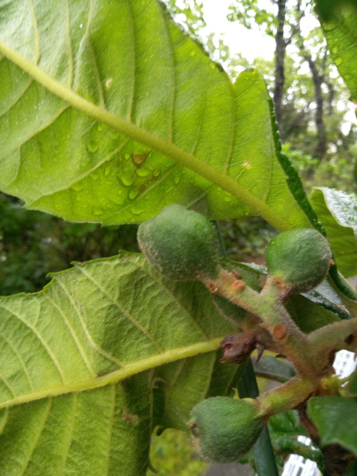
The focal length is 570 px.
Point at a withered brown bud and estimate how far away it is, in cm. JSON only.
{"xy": [240, 347], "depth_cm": 14.5}
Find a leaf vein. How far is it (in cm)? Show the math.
Pixel: (124, 311)
Endpoints: (80, 267), (163, 351)
Size in pixels = sqrt((163 - 80)**2 + (351 - 267)**2) = 118 px
Real size ~ 3.5 cm
Depth = focal length * real size / size in pixels = 570 * 3.5 / 118 = 16.9 cm
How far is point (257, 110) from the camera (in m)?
0.16
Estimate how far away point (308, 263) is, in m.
0.14
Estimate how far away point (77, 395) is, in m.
0.17
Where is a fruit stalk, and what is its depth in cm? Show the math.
Pixel: (268, 319)
Endpoints: (219, 272), (315, 369)
Size in pixels = sqrt((315 - 219)**2 + (369 - 272)**2) = 136 px
Real size ~ 3.3 cm
Depth = focal length * real size / size in pixels = 570 * 3.3 / 136 = 13.8 cm
